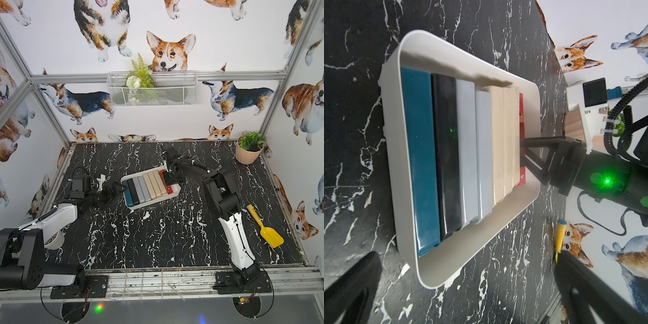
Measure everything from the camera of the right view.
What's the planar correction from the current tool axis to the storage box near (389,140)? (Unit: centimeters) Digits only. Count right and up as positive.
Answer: [-6.1, 3.7]
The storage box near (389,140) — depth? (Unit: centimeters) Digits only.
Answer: 14.0
